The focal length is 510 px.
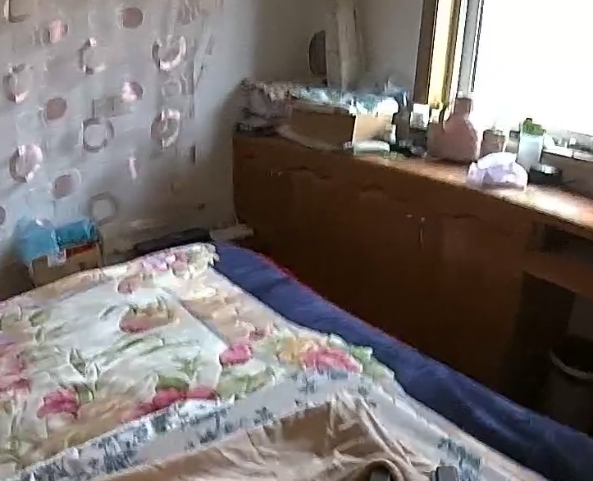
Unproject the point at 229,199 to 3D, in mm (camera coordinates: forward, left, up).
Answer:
(2323, 310, 193)

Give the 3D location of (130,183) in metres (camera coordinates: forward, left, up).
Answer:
(2.019, 0.689, 0.255)

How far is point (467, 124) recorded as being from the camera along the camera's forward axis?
63.04 inches

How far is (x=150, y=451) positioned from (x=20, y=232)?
172.1cm

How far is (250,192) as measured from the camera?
2220mm

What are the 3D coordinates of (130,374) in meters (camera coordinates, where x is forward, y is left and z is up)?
(0.941, 0.334, -0.241)

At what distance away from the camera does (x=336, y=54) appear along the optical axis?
2.05 meters

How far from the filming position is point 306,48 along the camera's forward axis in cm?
233.7

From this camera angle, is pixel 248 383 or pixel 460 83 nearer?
pixel 248 383

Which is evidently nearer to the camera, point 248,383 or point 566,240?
point 248,383

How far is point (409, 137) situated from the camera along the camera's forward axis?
181.7 centimetres

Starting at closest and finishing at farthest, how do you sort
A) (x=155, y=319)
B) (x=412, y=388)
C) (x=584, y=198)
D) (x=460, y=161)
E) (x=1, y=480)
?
(x=1, y=480)
(x=412, y=388)
(x=155, y=319)
(x=584, y=198)
(x=460, y=161)

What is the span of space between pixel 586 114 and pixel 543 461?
126.8cm

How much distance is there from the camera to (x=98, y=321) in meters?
1.15

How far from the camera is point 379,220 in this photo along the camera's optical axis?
165.8 centimetres

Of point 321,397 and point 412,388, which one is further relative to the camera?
point 412,388

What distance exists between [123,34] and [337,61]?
882 mm

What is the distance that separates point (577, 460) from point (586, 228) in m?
0.63

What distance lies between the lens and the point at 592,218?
3.773 feet

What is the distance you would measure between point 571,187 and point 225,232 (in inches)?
56.76

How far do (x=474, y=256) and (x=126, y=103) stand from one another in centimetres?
144.1

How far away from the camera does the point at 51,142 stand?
179.3 cm

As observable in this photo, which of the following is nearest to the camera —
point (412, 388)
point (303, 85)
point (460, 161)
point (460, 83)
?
point (412, 388)
